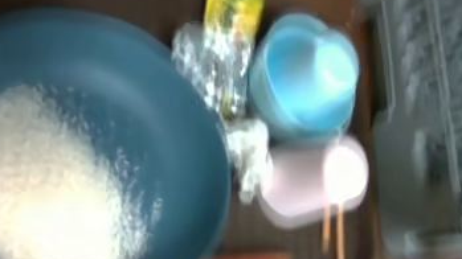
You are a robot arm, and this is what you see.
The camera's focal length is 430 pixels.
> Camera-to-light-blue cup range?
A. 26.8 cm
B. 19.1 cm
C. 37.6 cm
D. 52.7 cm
C
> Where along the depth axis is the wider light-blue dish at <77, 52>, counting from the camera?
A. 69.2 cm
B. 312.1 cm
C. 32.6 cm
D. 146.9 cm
C
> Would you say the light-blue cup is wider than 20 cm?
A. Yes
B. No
B
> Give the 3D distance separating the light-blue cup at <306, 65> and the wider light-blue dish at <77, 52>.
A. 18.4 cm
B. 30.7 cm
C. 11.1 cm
A
